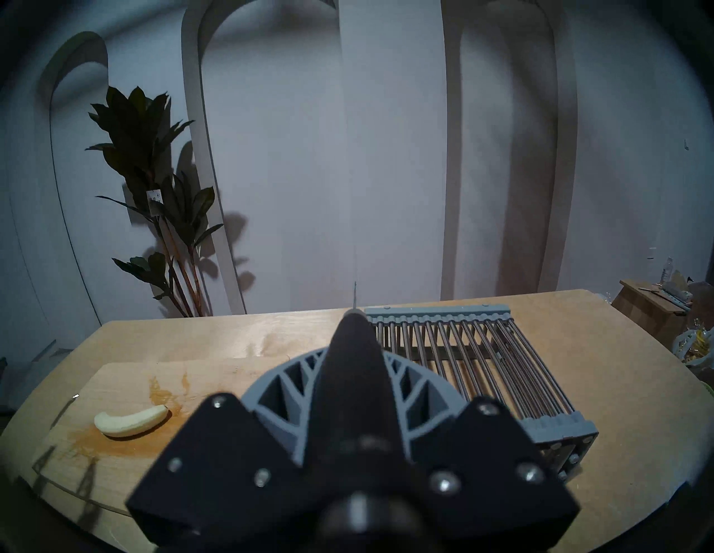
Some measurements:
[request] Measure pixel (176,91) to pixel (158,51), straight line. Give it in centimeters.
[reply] 26
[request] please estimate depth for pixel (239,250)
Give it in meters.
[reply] 1.70
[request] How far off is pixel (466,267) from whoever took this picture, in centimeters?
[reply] 178
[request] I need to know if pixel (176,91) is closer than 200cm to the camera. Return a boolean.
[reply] True
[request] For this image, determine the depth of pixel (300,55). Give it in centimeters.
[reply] 129
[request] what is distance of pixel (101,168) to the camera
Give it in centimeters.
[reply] 144
